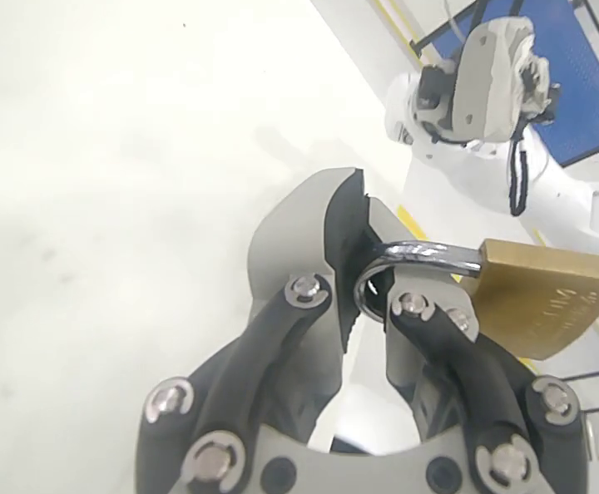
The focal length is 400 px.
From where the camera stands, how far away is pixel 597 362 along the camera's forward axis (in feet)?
10.997

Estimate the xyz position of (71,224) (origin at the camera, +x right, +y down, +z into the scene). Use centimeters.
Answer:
(-14.3, -1.5, 27.4)

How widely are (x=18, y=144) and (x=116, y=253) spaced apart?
0.290ft

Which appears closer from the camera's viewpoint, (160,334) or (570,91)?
(160,334)

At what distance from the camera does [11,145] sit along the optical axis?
0.263 metres

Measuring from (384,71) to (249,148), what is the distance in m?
2.339

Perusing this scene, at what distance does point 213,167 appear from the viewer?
14.45 inches

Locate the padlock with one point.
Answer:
[546, 296]

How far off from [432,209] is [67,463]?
2.077m

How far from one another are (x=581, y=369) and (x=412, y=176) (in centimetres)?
235.3

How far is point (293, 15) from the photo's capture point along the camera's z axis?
55.4 cm

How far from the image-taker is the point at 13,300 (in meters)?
0.242

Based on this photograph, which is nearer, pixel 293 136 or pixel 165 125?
pixel 165 125

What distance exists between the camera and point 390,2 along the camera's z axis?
2.631 metres

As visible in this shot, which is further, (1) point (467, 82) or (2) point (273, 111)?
(2) point (273, 111)

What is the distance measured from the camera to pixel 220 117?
392mm

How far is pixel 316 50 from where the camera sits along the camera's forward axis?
1.877ft

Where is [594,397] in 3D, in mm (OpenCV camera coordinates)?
(2236, 1178, 2781)
